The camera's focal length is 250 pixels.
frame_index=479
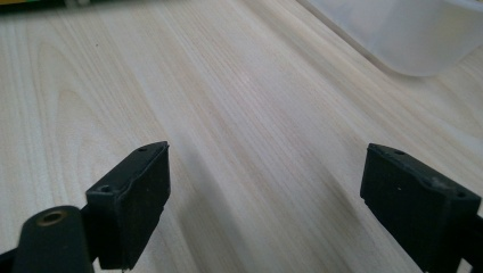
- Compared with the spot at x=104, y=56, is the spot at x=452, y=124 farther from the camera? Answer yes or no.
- No
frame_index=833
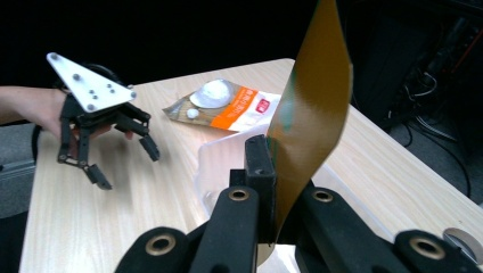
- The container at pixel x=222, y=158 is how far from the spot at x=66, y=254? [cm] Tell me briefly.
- Around 22.2 cm.
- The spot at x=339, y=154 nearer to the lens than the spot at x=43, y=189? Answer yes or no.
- No
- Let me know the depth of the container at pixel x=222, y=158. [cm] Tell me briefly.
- Depth: 34.4 cm.
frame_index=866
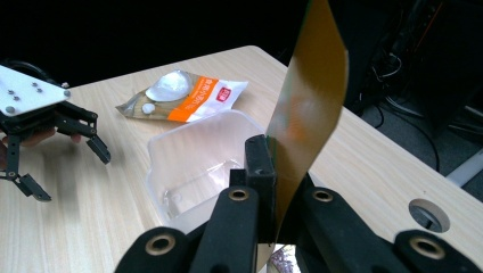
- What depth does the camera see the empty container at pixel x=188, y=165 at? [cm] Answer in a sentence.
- The depth is 34.4 cm.
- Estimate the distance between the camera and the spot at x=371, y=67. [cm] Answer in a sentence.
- That's 135.3 cm.
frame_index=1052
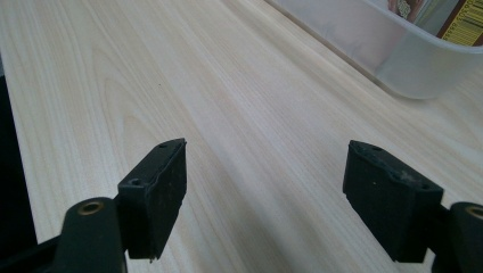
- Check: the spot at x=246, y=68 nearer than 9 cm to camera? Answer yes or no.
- No
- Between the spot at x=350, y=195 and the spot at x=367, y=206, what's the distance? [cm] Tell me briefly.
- About 1.1 cm, straight-line.
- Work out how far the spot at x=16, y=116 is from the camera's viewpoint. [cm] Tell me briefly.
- About 17.7 cm.
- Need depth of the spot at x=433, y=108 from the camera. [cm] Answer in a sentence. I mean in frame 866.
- I'd say 138.2 cm.
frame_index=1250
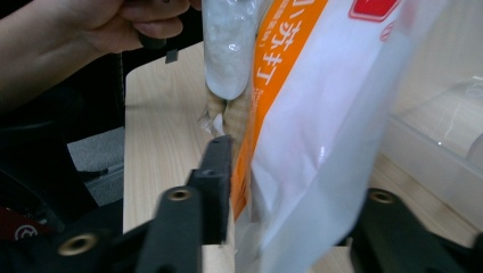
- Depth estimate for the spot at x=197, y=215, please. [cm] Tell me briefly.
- Close to 6.2 cm.
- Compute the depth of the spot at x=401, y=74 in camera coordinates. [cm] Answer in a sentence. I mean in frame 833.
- Its depth is about 121.4 cm.
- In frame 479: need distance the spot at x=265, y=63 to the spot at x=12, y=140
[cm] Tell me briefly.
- Around 13.9 cm.
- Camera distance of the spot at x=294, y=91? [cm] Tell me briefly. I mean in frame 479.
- Maybe 13.5 cm.
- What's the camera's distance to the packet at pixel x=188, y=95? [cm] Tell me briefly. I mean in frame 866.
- Maybe 46.3 cm.
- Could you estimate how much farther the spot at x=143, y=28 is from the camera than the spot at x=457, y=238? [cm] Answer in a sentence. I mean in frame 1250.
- It's 5.6 cm farther away.
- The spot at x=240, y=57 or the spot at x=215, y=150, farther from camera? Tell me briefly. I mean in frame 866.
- The spot at x=240, y=57, I'd say.
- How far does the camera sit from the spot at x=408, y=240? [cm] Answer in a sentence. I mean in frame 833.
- It's 5.5 cm away.
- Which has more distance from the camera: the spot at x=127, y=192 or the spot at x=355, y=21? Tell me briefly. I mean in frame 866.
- The spot at x=355, y=21, I'd say.
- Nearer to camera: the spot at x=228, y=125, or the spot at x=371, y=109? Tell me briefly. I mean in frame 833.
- The spot at x=228, y=125, I think.
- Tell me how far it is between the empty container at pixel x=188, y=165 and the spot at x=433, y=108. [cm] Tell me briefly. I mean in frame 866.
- Just about 156.6 cm.
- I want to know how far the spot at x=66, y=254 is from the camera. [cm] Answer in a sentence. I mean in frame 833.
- It's 29.7 cm away.
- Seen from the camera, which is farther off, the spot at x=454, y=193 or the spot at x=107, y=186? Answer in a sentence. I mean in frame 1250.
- The spot at x=107, y=186 is more distant.
